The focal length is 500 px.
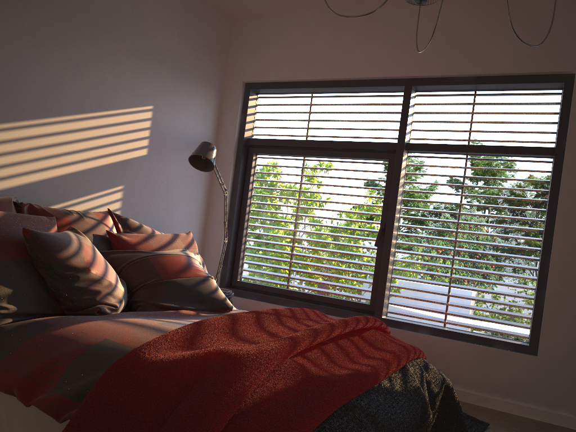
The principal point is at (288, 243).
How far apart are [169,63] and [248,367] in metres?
3.08

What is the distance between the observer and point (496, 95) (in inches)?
146

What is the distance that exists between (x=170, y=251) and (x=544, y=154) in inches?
104

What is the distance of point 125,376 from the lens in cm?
159

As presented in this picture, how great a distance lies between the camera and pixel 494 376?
347 cm

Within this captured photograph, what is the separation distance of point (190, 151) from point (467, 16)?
7.89ft

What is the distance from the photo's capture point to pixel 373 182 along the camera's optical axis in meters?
4.10

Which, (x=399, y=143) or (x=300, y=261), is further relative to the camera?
(x=300, y=261)

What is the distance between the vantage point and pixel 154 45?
3.74m

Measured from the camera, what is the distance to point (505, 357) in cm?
344

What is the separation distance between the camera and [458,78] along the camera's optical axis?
372 cm

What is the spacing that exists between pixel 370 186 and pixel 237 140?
131cm

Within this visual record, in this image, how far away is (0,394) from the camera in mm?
1944

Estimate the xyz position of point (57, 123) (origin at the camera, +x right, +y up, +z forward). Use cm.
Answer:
(-143, 74, 309)

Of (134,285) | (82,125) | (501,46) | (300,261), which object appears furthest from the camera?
(300,261)

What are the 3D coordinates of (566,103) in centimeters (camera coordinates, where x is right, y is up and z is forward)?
(190, 96, 340)

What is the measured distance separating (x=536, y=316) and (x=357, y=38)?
2.52 meters

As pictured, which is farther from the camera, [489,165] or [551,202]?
[489,165]

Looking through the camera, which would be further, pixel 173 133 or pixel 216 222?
pixel 216 222

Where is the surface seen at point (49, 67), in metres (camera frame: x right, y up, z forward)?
(-1.44, 1.06, 3.00)

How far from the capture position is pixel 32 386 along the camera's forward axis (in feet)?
5.74

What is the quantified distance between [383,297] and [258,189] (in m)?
1.54

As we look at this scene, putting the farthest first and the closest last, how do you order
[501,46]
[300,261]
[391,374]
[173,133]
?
[300,261] → [173,133] → [501,46] → [391,374]
